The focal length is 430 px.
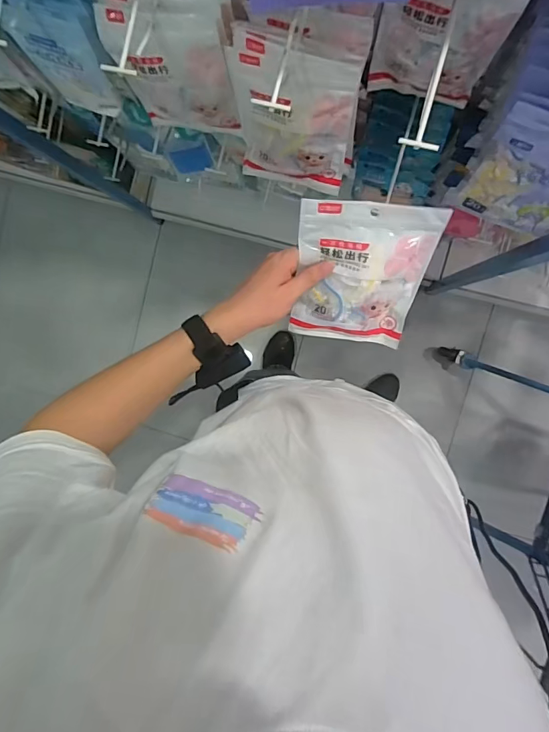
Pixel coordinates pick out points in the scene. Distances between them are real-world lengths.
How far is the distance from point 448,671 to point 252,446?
218mm

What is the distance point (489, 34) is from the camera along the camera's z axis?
52.1 cm

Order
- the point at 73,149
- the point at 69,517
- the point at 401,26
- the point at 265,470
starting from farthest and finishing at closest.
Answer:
the point at 73,149 > the point at 401,26 > the point at 265,470 > the point at 69,517

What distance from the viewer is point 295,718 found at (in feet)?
0.599

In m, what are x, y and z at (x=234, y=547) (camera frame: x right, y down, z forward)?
(-0.023, 0.105, 0.256)

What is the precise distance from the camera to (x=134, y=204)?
1484 mm

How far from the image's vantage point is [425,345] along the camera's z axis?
1.608 metres

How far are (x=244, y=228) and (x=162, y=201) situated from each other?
29.2cm

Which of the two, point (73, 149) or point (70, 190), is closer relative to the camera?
point (73, 149)

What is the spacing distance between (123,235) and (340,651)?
1699 mm

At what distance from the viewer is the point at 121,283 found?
5.688 feet

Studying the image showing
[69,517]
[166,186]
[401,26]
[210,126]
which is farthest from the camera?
[166,186]

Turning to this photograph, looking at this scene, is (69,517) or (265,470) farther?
(265,470)

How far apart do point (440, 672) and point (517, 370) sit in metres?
1.597

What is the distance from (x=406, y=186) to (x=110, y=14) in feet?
1.791

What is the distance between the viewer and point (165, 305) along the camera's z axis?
1.709m

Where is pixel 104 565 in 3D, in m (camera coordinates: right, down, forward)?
(-0.091, 0.108, 0.240)

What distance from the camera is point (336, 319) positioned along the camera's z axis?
57.7cm

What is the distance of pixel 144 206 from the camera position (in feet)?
4.935

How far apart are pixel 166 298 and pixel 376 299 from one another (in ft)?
4.240

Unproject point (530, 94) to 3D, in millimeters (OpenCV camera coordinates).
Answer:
(292, -310, 481)

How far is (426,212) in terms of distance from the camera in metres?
0.458

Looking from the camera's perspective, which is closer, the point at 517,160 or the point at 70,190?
the point at 517,160
